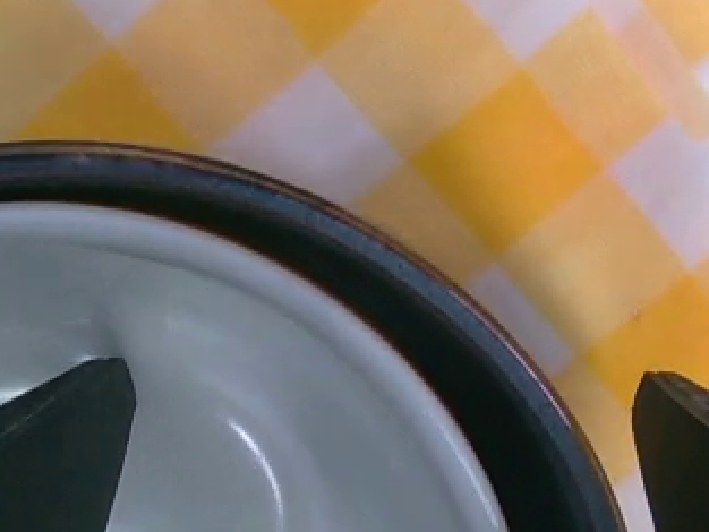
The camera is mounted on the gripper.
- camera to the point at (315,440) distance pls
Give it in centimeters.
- Close to 15.4 centimeters.
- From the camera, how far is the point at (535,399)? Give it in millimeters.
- 139 millimeters or so.
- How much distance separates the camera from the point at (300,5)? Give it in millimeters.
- Looks like 158 millimeters.
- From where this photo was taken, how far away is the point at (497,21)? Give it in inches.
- I'd estimate 6.2 inches.
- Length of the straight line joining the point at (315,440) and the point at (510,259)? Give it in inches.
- approx 1.9 inches
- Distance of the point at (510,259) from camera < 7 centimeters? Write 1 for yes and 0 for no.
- 0
